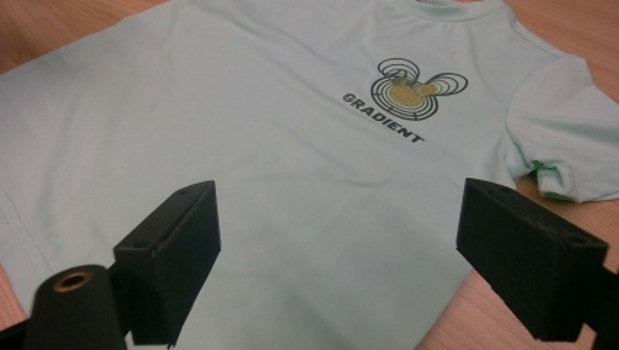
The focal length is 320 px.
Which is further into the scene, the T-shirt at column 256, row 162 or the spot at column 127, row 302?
The T-shirt at column 256, row 162 is the farther one.

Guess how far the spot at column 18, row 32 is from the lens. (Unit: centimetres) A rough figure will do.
29 centimetres from the camera.

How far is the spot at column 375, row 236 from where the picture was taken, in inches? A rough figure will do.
7 inches.

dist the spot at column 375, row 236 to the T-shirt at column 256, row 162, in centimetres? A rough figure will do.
roughly 9 centimetres

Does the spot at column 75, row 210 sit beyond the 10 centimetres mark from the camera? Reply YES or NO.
YES.

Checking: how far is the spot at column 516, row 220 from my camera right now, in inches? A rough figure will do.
3 inches, roughly.

